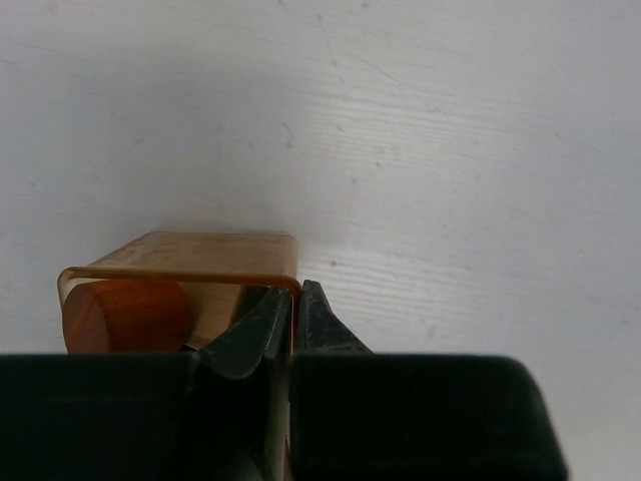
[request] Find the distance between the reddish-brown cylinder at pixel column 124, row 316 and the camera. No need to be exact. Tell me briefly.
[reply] Roughly 12 centimeters.
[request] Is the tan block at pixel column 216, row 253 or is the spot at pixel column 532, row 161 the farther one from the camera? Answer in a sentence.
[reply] It would be the spot at pixel column 532, row 161.
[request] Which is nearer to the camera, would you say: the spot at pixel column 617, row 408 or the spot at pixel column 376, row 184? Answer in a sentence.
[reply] The spot at pixel column 376, row 184 is closest.
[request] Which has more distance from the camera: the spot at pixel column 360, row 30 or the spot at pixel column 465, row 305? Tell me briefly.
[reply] The spot at pixel column 465, row 305, I'd say.
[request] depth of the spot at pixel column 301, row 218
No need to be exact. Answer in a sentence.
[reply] The camera is 19 centimeters from the spot at pixel column 301, row 218.
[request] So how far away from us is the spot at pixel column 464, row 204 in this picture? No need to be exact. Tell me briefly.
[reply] Depth: 20 centimeters.
